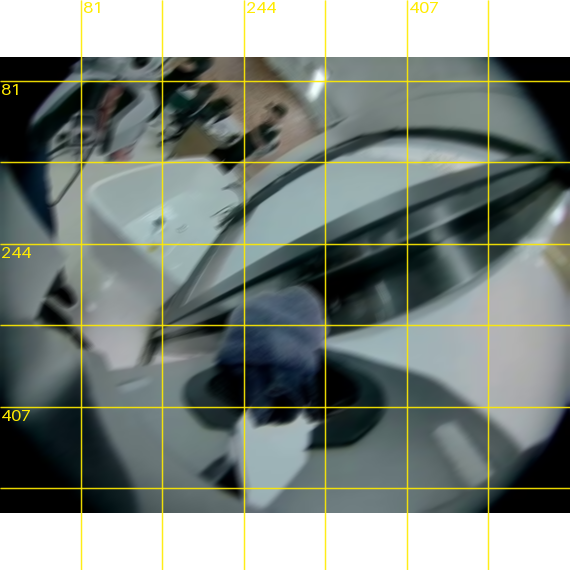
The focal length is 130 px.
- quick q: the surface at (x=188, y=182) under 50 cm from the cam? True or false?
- false
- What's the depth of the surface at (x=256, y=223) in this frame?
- 94.2 cm
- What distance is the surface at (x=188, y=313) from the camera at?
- 39.7 cm
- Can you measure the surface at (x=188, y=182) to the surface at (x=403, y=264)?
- 187.0 cm
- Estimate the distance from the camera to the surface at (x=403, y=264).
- 15.8 cm
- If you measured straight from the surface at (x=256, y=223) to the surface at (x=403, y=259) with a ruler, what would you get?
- 95.3 cm
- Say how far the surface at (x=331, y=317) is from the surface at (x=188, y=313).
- 45.8 cm
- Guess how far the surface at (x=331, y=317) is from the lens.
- 18.3 cm
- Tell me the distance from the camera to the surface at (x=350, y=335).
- 16.0 cm
